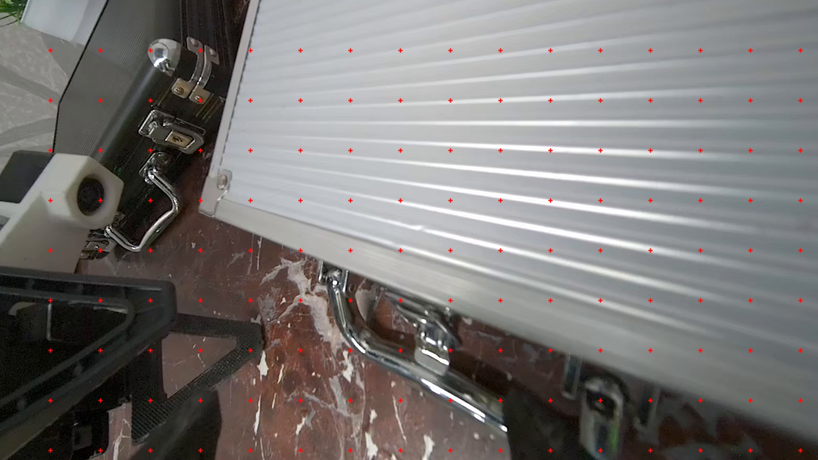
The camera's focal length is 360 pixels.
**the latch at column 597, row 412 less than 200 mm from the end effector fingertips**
yes

